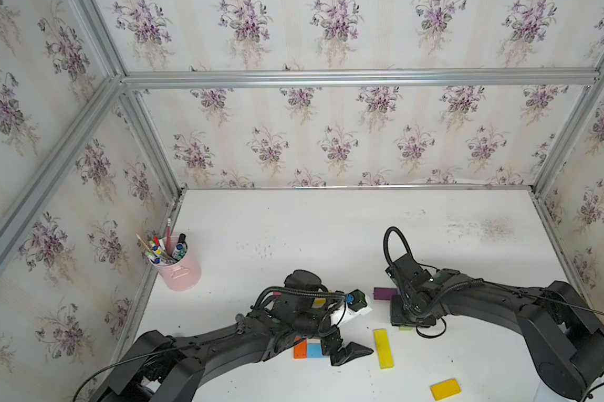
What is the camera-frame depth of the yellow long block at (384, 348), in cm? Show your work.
Physical span: about 9.6 cm
Opposite edges: (381, 328), (387, 369)
Span in the image = sqrt((387 - 381)^2 + (369 - 328)^2) = 41 px
Focal length: about 380 px
Depth = focal length * physical span / span in the image = 380 * 9.6 / 41 = 89.0 cm
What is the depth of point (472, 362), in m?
0.883
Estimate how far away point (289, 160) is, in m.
1.201
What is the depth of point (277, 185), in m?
1.272
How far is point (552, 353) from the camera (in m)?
0.478
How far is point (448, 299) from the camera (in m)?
0.650
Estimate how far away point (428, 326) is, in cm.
85.0
